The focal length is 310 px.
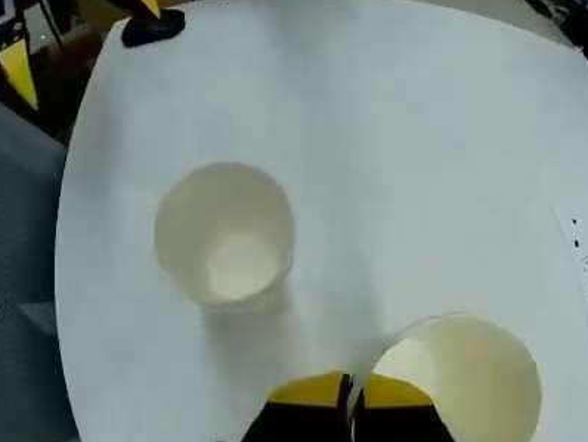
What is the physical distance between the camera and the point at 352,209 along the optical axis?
281 millimetres

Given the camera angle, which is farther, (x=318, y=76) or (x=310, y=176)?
(x=318, y=76)

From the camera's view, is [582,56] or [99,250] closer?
[99,250]

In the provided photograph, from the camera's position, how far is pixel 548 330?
0.241 meters

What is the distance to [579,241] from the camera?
0.284 m

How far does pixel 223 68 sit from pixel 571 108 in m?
0.617

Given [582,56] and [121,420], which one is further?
[582,56]

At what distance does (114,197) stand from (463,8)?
2838mm

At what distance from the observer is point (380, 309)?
248mm

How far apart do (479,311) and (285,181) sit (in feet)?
0.734

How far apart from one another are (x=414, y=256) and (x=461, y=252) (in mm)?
54

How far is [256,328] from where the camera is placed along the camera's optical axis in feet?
0.782

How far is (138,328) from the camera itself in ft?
0.757

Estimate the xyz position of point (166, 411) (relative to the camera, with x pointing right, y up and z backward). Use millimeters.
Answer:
(-113, -155, -207)

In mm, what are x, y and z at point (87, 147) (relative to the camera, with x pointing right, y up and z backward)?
(-240, 82, -292)

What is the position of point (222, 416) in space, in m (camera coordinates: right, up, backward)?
(-0.064, -0.155, -0.210)

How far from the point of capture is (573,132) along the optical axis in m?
0.364

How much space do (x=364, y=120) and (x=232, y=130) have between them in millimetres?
141

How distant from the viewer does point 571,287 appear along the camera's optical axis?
0.855 ft

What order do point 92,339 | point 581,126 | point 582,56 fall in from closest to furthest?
point 92,339, point 581,126, point 582,56

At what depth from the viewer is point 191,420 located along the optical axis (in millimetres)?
207

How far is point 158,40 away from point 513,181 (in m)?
0.514

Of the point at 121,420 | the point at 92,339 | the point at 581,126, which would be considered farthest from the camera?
the point at 581,126
